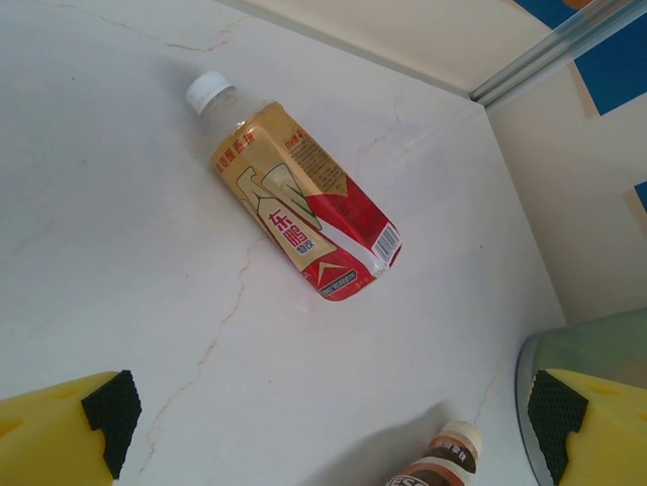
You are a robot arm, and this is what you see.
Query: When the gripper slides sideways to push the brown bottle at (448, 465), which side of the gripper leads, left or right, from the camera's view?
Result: Right.
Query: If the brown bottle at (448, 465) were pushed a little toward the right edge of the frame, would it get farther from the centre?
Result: Yes.
